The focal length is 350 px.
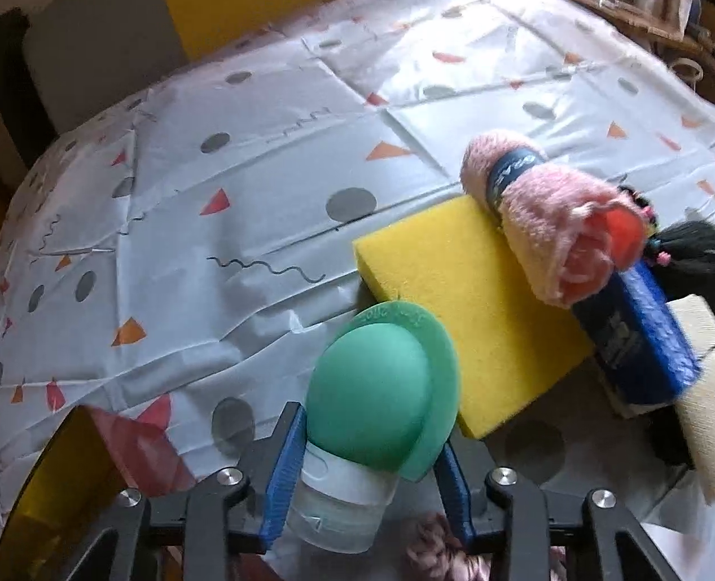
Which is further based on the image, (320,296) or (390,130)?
(390,130)

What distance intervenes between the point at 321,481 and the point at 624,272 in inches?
5.54

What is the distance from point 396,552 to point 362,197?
198 millimetres

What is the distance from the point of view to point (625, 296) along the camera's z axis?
0.354 feet

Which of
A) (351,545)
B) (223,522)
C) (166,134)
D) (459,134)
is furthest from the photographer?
(166,134)

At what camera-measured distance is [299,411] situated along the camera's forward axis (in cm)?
11.0

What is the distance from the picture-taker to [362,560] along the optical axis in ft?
0.38

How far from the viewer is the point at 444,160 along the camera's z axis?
22.6 centimetres

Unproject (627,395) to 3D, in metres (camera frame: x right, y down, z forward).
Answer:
(0.118, 0.043, 0.112)

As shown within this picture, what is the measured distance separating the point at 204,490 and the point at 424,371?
0.231 feet

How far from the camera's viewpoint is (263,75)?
13.45 inches

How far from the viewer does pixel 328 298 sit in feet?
0.59

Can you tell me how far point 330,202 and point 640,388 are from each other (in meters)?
0.20

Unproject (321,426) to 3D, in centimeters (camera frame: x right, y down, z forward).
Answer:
(-1.2, 4.4, 10.6)

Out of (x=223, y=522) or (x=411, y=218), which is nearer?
(x=223, y=522)

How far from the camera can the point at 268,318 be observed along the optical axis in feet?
0.59

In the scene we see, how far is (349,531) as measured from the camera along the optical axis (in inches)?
3.73
